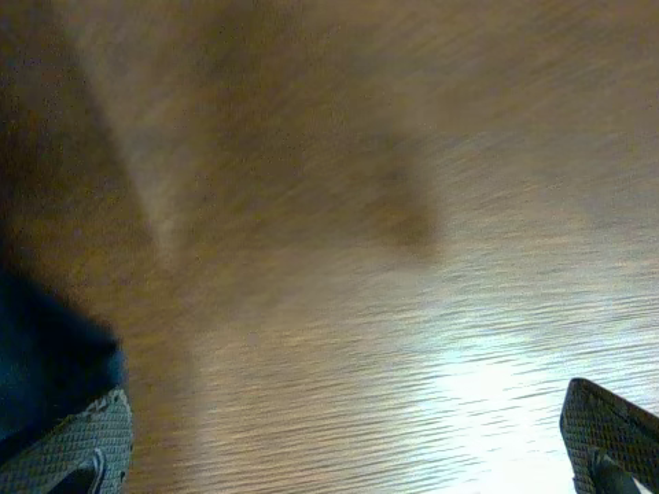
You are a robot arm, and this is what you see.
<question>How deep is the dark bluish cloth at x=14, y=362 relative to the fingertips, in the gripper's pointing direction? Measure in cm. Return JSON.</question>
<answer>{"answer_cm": 1.3}</answer>
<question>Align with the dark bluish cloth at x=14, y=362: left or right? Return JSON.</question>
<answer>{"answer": "left"}</answer>
